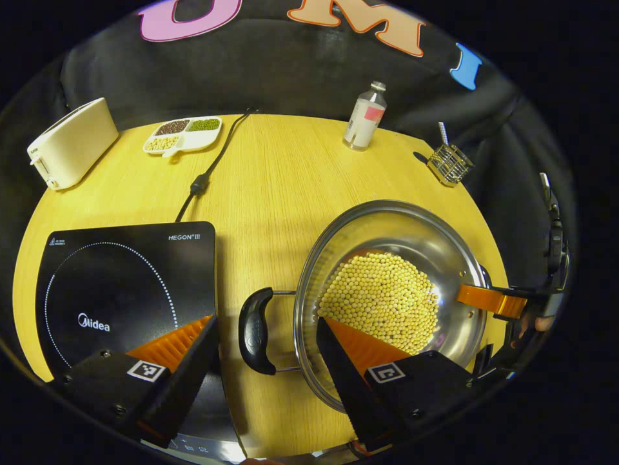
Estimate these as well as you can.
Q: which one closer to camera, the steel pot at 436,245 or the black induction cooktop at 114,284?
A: the black induction cooktop
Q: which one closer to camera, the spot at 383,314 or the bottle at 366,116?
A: the spot at 383,314
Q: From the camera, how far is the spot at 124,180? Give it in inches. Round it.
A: 10 inches
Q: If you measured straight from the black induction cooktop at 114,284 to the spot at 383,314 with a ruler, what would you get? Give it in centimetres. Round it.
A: 31 centimetres
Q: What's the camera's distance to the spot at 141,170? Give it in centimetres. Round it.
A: 27 centimetres
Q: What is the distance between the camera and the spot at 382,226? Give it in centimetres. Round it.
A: 25 centimetres
